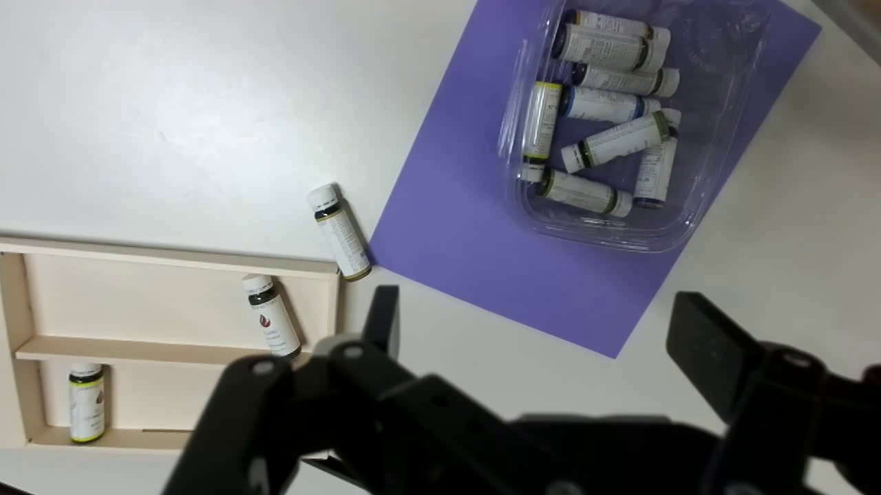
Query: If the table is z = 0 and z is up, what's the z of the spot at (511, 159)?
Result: Approximately 0.0 cm.
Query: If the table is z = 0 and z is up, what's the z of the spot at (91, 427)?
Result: Approximately 2.4 cm.
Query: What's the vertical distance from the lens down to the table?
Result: Approximately 41.3 cm.
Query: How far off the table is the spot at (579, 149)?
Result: Approximately 2.5 cm.
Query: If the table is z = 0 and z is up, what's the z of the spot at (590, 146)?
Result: Approximately 3.0 cm.
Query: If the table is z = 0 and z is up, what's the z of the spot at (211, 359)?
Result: Approximately 2.0 cm.
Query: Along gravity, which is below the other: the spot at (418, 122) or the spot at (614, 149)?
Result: The spot at (418, 122).
